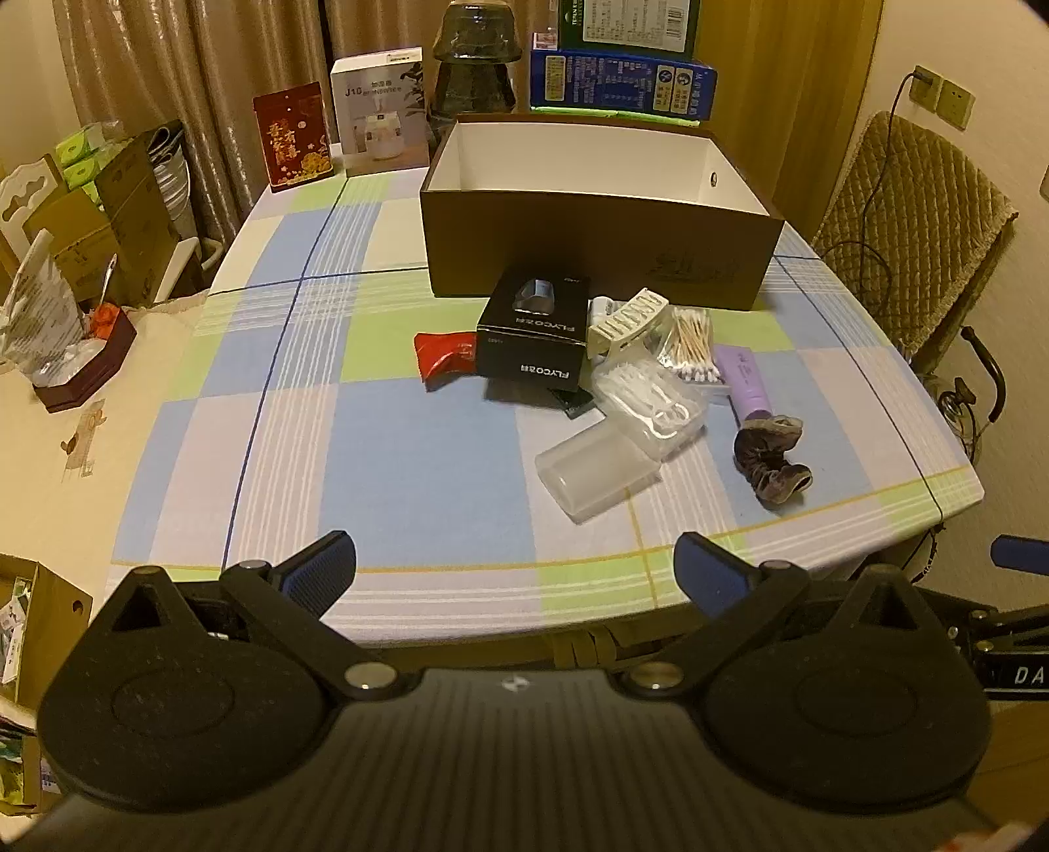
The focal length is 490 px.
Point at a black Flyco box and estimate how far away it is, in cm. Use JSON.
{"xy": [535, 334], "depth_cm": 34.3}
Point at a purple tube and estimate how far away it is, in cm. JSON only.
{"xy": [744, 384], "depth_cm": 37.2}
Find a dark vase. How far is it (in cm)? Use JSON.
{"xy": [475, 59], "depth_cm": 53.3}
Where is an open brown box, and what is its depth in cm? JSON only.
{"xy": [604, 256], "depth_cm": 43.5}
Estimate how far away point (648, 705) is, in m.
0.053
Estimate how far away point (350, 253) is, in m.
0.536
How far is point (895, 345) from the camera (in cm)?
77.0
